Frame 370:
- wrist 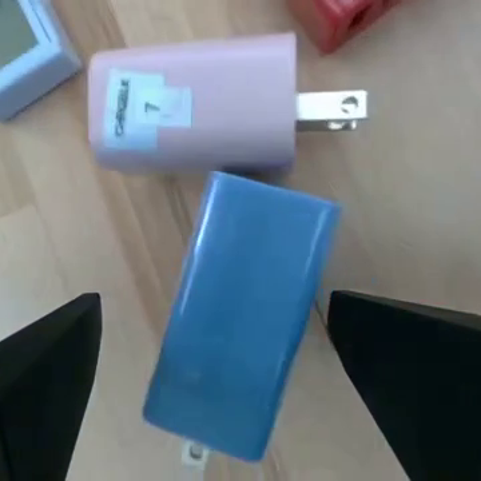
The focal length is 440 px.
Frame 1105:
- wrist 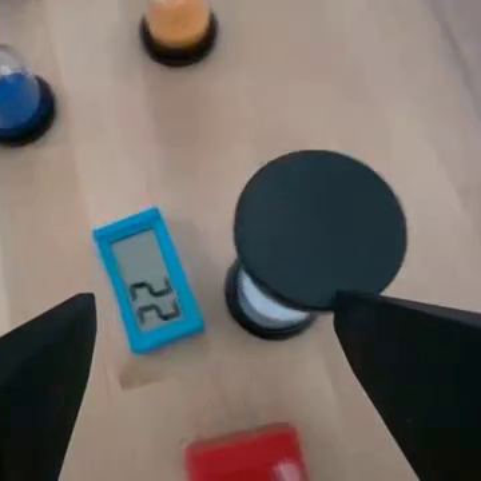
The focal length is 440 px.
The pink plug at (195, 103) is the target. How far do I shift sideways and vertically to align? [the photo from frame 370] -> 0.7 centimetres to the left; 5.0 centimetres up
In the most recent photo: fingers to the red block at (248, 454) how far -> 9.0 centimetres
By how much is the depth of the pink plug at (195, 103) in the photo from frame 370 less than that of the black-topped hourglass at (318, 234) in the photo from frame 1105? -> 3.2 centimetres
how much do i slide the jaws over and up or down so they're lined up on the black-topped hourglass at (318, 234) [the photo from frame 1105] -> 2.7 centimetres to the right; 1.5 centimetres up
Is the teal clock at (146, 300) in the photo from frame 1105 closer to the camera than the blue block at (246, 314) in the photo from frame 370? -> Nope
